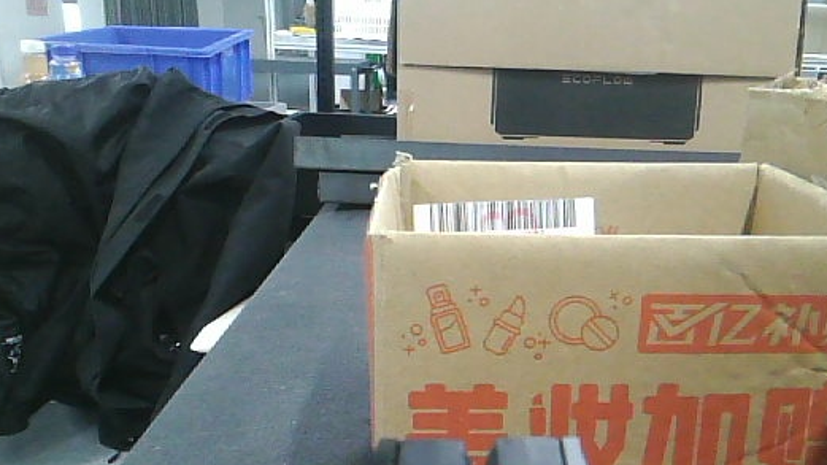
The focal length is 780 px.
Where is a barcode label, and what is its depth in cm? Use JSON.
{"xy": [526, 215], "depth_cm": 42.8}
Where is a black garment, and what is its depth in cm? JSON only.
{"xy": [135, 194], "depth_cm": 105.4}
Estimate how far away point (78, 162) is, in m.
1.05
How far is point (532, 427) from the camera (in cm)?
30.1
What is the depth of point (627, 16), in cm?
88.9
